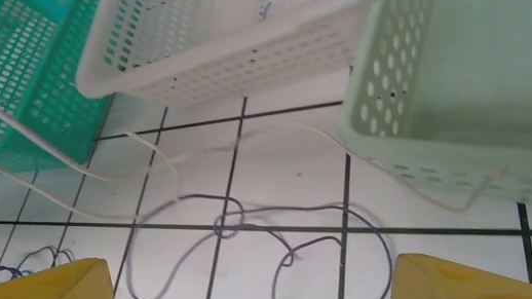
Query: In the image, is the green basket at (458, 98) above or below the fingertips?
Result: Above.
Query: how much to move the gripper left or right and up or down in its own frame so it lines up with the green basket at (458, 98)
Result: Right by 5.5 inches, down by 1.1 inches.
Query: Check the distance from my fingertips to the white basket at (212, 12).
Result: Approx. 15.9 inches.
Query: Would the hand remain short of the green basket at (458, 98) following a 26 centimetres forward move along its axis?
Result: Nope.
